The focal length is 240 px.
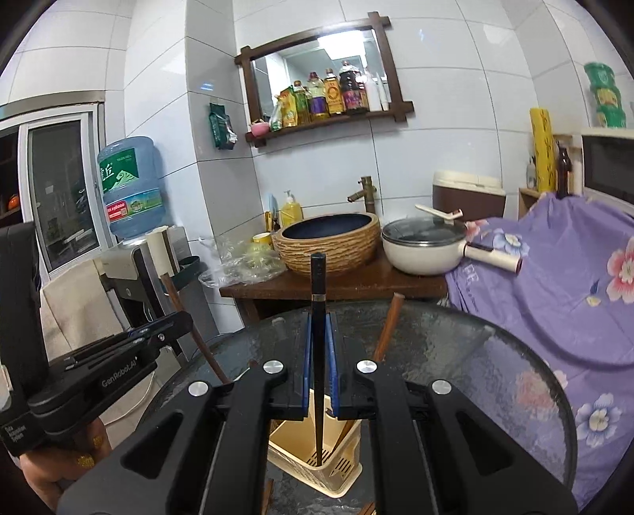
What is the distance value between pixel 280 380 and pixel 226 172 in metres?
1.037

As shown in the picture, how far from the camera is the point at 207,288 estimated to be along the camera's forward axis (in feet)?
3.256

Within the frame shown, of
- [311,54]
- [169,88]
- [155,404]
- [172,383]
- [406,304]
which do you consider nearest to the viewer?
[155,404]

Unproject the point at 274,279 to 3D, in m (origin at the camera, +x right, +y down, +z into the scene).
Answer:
(-0.153, 0.083, 0.873)

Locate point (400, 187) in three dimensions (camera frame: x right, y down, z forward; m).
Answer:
(0.367, -0.302, 1.004)

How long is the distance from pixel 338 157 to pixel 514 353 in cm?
98.6

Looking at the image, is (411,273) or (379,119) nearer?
(411,273)

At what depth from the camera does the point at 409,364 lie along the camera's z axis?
39.9 cm

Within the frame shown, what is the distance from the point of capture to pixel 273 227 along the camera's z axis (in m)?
1.152

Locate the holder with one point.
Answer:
(295, 448)

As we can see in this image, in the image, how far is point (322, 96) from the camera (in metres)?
0.865

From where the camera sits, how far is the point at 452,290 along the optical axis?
61.7 centimetres

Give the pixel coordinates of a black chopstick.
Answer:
(318, 277)

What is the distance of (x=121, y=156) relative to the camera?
0.619 m

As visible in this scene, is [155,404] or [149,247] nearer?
[155,404]

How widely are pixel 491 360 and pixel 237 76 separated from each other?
1.484m

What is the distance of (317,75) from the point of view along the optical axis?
2.772ft

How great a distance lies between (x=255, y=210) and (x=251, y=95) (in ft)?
1.961

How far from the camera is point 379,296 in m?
0.690
